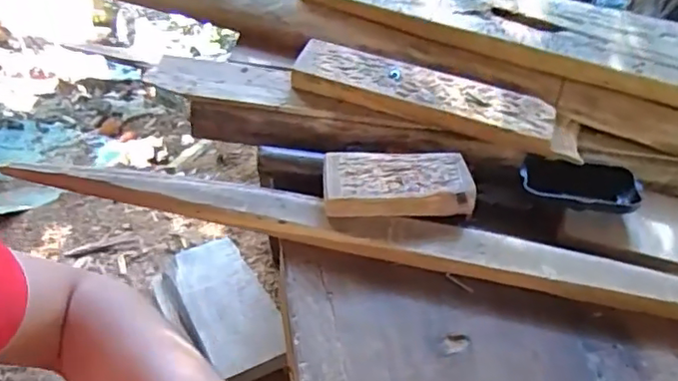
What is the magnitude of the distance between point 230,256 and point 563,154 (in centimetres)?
97.9

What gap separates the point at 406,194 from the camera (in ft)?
1.768

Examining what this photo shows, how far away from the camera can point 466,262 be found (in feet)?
1.748

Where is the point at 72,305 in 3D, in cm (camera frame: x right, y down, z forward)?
(-17.9, 7.7, 39.5)

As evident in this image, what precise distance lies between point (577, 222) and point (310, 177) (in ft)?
0.867

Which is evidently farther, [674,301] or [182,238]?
[182,238]

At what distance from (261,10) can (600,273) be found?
45.4cm

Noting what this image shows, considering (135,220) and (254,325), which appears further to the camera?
(135,220)

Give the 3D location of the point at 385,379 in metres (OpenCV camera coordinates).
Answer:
(0.038, 0.152, 0.476)

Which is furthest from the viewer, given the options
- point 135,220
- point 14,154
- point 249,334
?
point 14,154

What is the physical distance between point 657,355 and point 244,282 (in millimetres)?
974

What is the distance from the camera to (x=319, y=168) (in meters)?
0.585

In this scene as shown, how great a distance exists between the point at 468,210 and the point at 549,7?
272 millimetres

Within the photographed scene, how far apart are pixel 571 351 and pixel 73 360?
392 millimetres

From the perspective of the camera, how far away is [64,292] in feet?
1.322

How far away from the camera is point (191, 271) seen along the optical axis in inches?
54.81

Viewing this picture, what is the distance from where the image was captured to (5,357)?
396 mm

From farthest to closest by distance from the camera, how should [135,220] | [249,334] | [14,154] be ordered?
[14,154]
[135,220]
[249,334]

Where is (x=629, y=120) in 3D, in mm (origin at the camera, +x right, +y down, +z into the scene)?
(299, -72, 611)

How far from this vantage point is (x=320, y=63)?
63.0 cm

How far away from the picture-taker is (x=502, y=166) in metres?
0.611

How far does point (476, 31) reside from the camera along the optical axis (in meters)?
0.641
